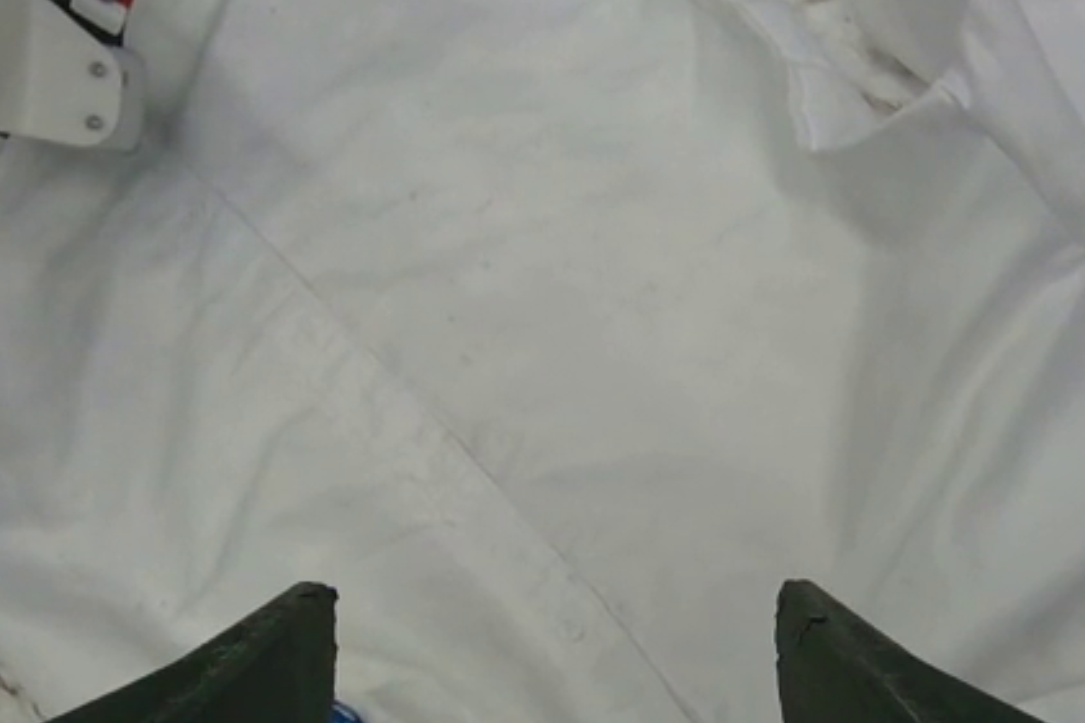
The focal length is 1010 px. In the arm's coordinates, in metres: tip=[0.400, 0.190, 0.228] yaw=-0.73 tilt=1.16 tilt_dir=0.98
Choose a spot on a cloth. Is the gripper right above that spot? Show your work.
Cloth: at (520, 302)
Going straight down, the gripper lands at: (745, 682)
Offset right in the image ≈ -0.084 m
Offset up in the image ≈ 0.149 m
Image right, in the arm's axes = (cos(yaw), sin(yaw)) = (cos(-0.73), sin(-0.73)) = (0.745, -0.667)
Image up, in the arm's axes = (-sin(yaw), cos(yaw)) = (0.667, 0.745)
Move = offset right · image right + offset up · image up = -0.084 · (0.745, -0.667) + 0.149 · (0.667, 0.745) = (0.037, 0.167) m
New position = tip + move = (0.400, 0.190) + (0.037, 0.167) = (0.437, 0.357) m
Length of the move = √(0.037² + 0.167²) = 0.171 m
Lined up (within 0.02 m)? 0.171 ≥ 0.02, so no
